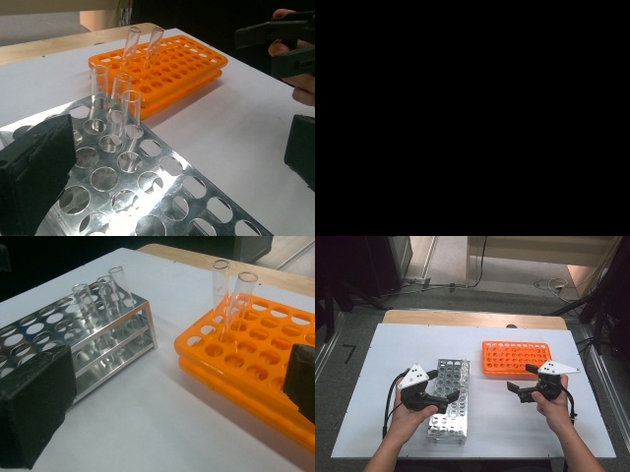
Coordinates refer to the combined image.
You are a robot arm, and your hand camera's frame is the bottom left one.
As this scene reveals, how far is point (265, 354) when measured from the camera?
0.195 m

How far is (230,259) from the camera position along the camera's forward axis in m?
1.429

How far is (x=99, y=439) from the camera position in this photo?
0.694ft

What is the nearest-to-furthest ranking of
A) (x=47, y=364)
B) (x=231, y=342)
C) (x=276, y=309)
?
(x=47, y=364)
(x=231, y=342)
(x=276, y=309)

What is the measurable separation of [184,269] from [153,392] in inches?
12.10

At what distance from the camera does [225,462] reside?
0.180 meters

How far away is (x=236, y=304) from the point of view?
0.183 meters

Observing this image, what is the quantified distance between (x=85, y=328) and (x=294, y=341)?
8.06 inches

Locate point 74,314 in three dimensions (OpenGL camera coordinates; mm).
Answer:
(-94, 45, -244)

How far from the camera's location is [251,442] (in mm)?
188

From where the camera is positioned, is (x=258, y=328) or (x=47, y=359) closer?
(x=47, y=359)

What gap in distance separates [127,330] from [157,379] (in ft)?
0.219

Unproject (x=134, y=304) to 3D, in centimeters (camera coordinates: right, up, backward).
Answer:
(-2.6, 5.6, -24.1)

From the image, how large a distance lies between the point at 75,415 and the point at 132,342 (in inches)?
4.16

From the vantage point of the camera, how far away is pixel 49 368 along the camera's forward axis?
70 millimetres

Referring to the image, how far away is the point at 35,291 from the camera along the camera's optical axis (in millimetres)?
467

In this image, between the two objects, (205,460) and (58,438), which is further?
(58,438)

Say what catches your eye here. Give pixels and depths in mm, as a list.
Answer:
- metal rack (53, 333): 223 mm
- orange rack (261, 339): 211 mm
